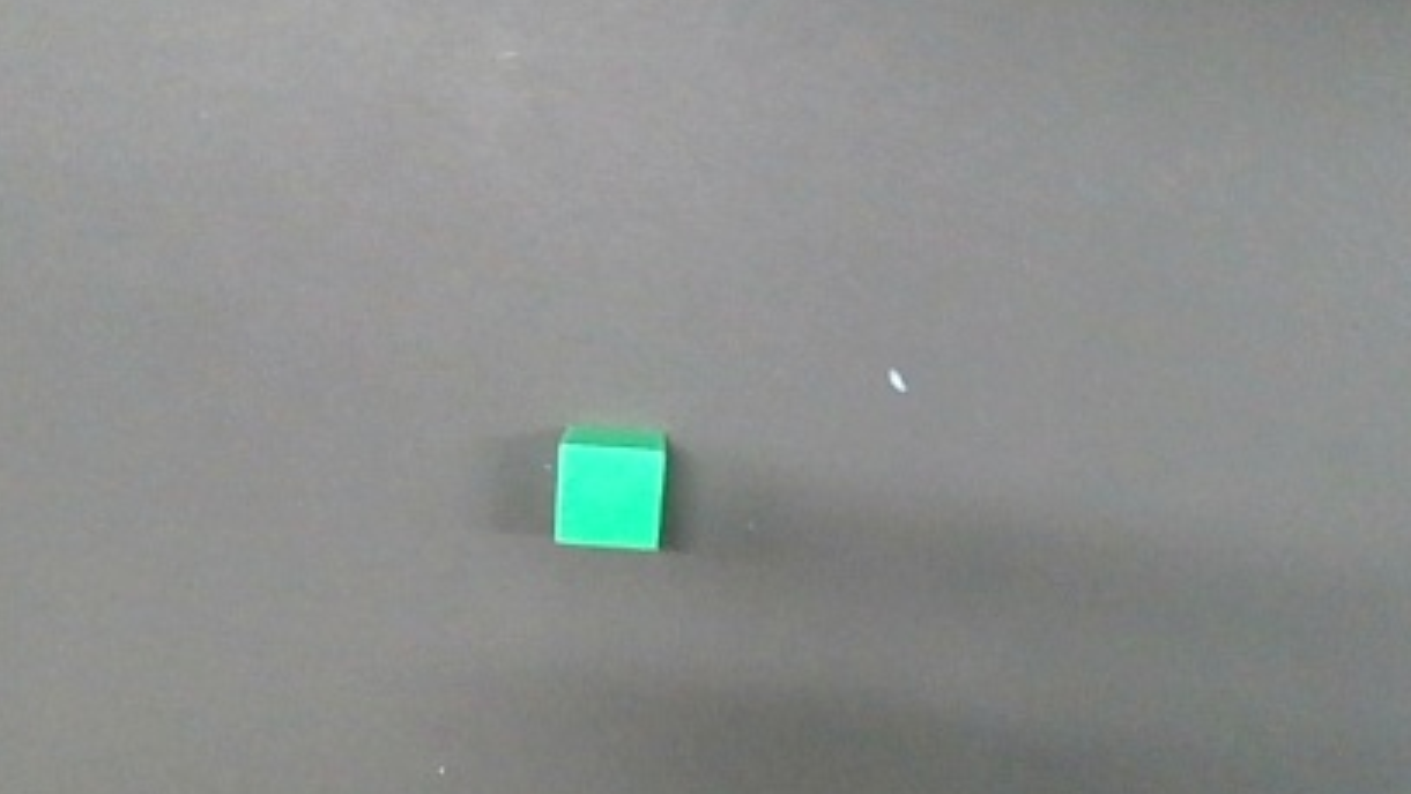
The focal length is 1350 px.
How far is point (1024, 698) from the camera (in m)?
0.498
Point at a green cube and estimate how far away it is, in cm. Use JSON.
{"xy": [608, 507], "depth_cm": 46.3}
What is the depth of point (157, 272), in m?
0.483
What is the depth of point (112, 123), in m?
0.474
